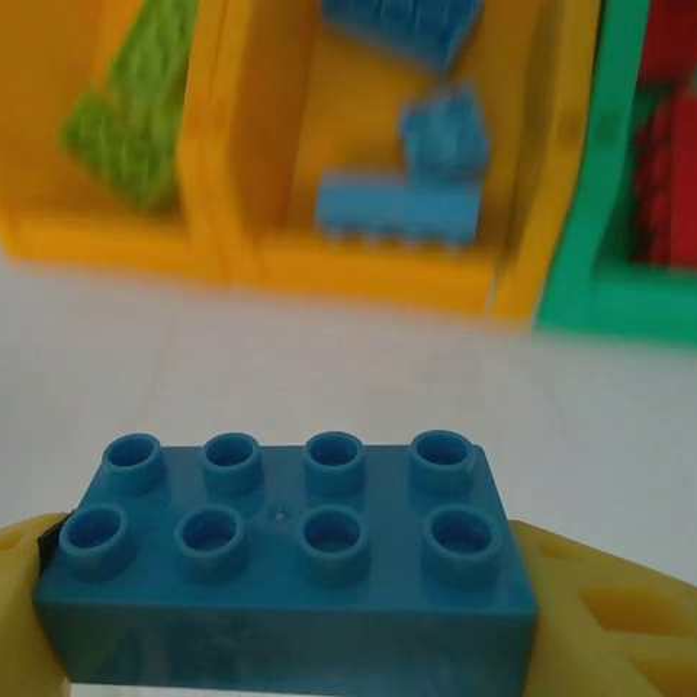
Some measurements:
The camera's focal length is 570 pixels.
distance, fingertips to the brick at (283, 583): 0.9 inches
